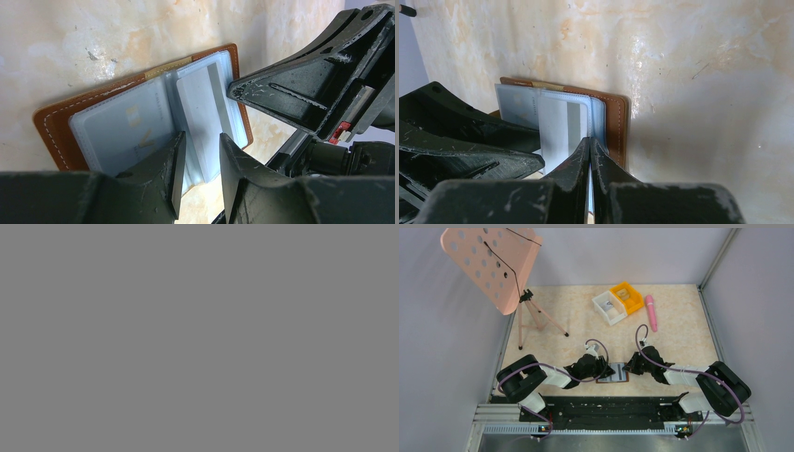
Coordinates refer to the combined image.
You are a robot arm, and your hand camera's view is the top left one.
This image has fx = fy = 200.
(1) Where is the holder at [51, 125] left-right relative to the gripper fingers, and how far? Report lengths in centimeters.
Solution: Left: 7.0cm.
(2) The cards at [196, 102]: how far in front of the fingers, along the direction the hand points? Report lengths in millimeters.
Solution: 22mm.
